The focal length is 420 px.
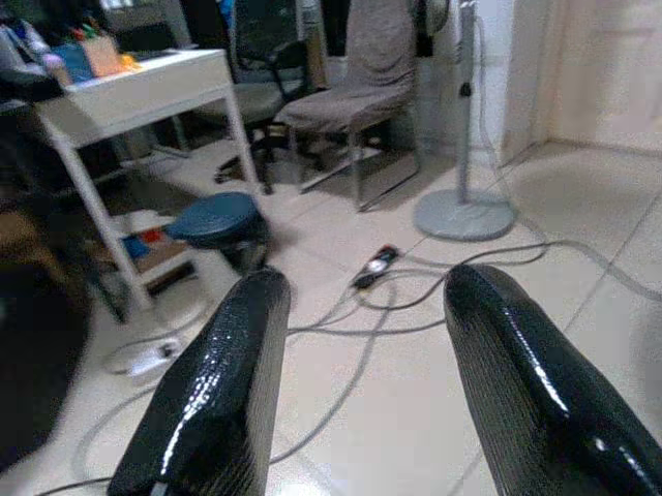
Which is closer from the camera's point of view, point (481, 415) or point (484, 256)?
point (481, 415)

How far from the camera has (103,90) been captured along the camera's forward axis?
41.03 inches

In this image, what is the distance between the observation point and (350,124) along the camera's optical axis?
56.16 inches

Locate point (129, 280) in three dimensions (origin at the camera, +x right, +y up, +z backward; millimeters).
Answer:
(-606, -98, -1249)

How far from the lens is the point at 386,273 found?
1.304 meters

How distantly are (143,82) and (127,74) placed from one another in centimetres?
3.8

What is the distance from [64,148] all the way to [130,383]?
61.5 cm

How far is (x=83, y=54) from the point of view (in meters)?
1.050

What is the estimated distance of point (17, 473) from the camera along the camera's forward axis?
927 mm

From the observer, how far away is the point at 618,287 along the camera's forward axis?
113.2cm

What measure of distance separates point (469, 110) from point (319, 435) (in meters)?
0.980

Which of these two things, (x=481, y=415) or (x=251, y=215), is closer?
(x=481, y=415)

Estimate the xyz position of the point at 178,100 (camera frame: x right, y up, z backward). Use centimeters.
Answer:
(-43.1, 40.6, -116.4)

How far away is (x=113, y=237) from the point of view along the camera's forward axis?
1.176 m

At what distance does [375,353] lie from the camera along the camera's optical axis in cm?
106.3

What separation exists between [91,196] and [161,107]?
30.1cm

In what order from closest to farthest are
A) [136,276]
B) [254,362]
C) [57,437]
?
[254,362], [57,437], [136,276]

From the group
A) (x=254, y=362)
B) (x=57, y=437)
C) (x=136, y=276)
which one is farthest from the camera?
(x=136, y=276)

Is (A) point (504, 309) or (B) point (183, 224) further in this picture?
(B) point (183, 224)

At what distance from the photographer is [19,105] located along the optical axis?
964mm

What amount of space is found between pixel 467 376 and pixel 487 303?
0.021 metres

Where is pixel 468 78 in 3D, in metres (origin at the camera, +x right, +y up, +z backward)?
(0.376, 0.478, -1.189)

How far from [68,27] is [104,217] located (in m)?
0.482
